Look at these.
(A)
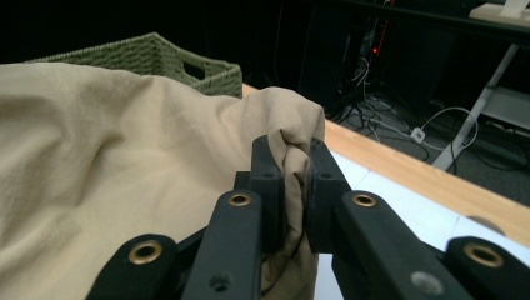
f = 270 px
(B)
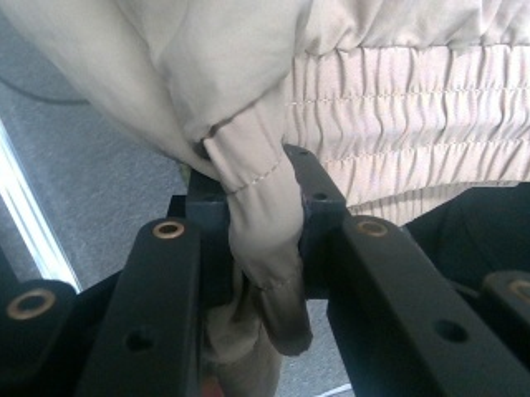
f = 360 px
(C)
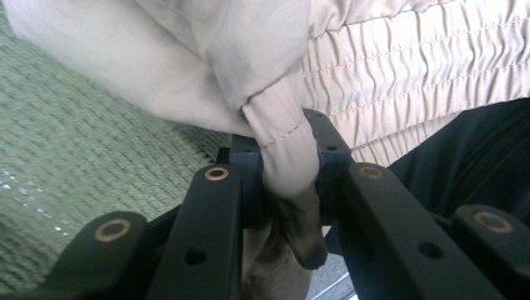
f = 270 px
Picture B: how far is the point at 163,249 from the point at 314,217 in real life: Just about 3.5 cm.
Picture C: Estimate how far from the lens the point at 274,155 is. The camera is 8.3 cm from the point at 274,155.
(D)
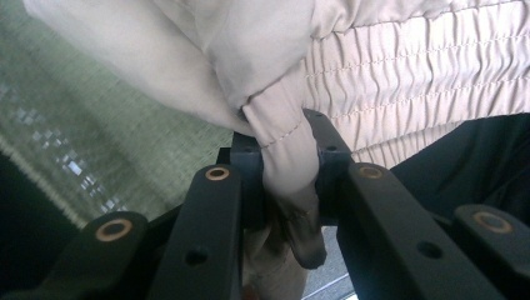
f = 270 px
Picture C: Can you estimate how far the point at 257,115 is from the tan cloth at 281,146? Somewhere around 1.2 cm.
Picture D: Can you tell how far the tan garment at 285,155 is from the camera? Close to 8.2 cm.
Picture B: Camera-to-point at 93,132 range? Maybe 86.2 cm.
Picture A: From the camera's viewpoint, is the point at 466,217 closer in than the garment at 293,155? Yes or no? no
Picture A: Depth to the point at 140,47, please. 52.3 cm or so.
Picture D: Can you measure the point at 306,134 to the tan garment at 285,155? Just about 1.0 cm.
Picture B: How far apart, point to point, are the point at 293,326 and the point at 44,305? 5.7 cm or so.
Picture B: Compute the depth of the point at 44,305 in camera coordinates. Looks like 5.9 cm.
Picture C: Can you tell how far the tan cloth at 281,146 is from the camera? Around 8.2 cm.
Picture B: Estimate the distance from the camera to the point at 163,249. It's roughly 7.3 cm from the lens.
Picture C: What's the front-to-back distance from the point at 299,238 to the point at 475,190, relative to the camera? 25.6 cm more distance.
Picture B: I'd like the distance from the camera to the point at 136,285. 6.3 cm, roughly.
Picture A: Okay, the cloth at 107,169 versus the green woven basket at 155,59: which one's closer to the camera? The closer one is the cloth.
